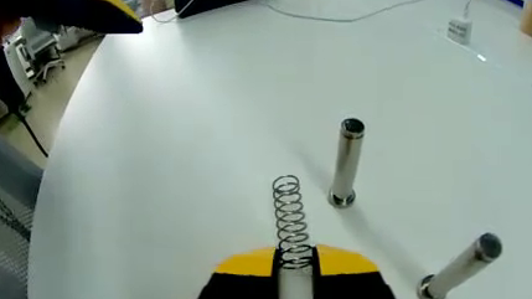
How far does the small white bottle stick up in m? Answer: 0.04 m.
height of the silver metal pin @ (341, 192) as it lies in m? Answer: 0.06 m.
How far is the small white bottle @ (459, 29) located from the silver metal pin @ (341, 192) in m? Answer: 0.35 m.
